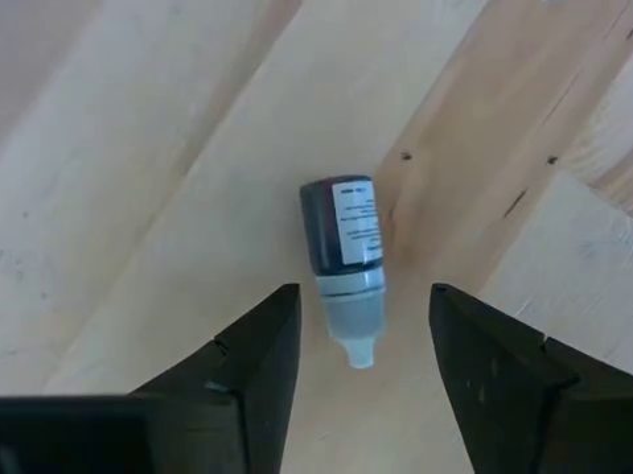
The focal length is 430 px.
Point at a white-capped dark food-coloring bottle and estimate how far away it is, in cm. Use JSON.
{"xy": [337, 198], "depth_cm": 10.3}
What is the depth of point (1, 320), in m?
0.118
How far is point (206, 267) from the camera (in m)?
0.120
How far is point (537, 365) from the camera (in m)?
0.068
